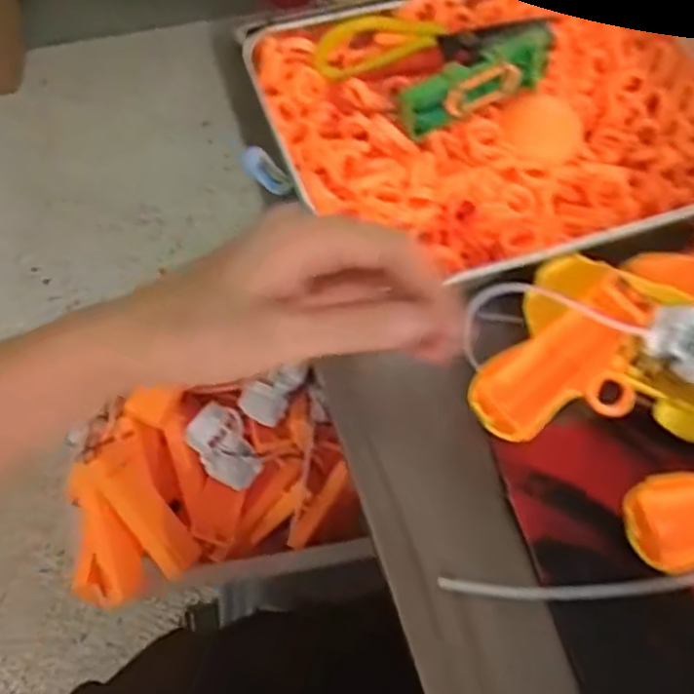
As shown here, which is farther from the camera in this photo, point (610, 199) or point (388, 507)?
point (610, 199)

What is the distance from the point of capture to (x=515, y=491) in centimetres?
37.2

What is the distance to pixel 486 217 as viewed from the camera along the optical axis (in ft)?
1.378

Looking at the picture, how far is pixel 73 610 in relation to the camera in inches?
39.34

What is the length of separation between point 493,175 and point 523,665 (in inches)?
10.74

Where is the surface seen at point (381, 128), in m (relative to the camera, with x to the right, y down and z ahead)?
(0.022, -0.141, 0.447)

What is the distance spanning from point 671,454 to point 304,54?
355mm

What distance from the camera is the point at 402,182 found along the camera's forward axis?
43.0 centimetres

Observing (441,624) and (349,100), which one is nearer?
(441,624)

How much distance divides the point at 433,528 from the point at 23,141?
5.169 feet

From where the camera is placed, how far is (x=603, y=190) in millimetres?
446

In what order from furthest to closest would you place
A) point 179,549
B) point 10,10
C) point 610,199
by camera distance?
point 10,10 > point 179,549 > point 610,199

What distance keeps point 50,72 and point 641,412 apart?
5.762 ft

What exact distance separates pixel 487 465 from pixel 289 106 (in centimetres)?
27.1

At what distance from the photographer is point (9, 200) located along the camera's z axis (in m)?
1.415

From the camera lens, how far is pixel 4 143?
159.0cm

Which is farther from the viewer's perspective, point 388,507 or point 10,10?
point 10,10

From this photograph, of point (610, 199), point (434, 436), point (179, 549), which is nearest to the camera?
point (434, 436)

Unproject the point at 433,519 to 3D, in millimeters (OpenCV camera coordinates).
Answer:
(45, 90, 361)

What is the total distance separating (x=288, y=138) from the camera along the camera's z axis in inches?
17.96

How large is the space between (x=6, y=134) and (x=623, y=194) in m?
1.557

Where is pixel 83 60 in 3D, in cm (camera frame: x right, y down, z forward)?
(-66.5, -72.1, 174.8)

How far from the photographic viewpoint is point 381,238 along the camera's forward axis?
253mm
